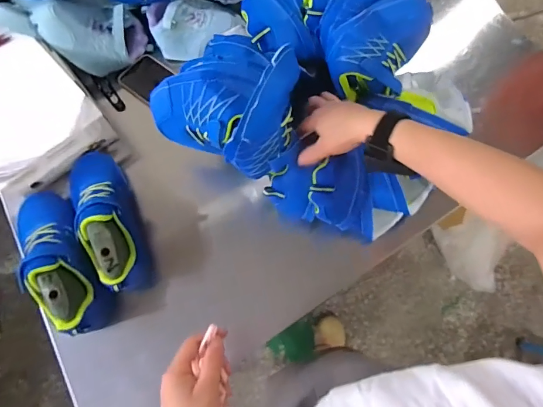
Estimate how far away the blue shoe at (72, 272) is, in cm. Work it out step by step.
Edge pixels: (26, 198), (91, 331)
Actual size parallel to the image plane ≈ 20.9 cm
Apparent size = √((91 − 26)² + (331 − 198)²) = 148 px
Focal length ≈ 390 px
Depth = focal length × actual size / apparent size = 390 × 20.9 / 148 = 55.1 cm
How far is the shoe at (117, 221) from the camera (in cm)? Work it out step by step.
Edge pixels: (86, 153), (133, 291)
Actual size parallel to the image plane ≈ 22.2 cm
Apparent size = √((133 − 86)² + (291 − 153)²) = 146 px
Depth = focal length × actual size / apparent size = 390 × 22.2 / 146 = 59.3 cm
